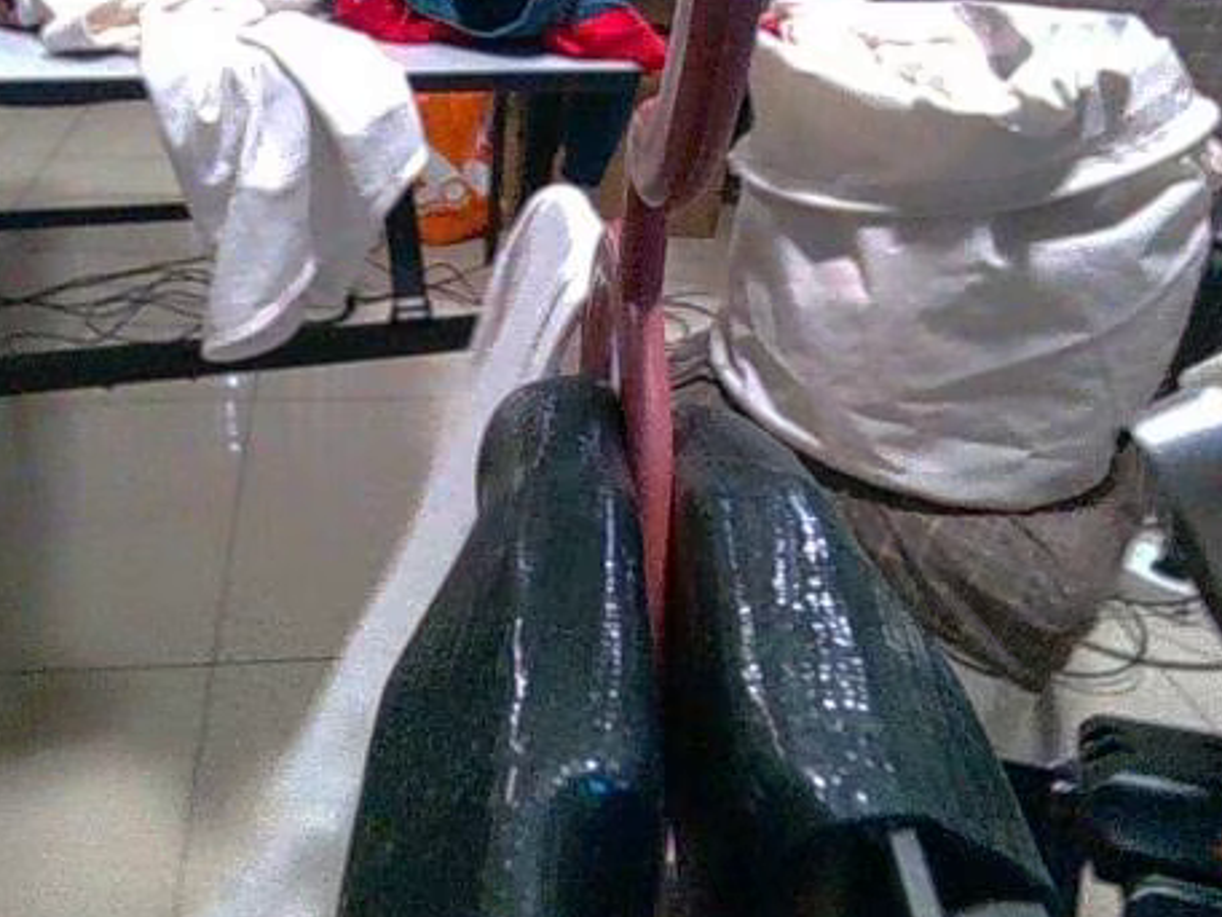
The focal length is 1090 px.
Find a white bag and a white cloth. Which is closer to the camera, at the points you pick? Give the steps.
White bag: pixel (974, 218), depth ≈ 75.6 cm
White cloth: pixel (288, 116), depth ≈ 68.5 cm
Compare the depths: 68.5 < 75.6
Answer: white cloth
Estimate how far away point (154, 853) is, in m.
0.933
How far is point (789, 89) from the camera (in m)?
0.817
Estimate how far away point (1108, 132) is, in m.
0.742
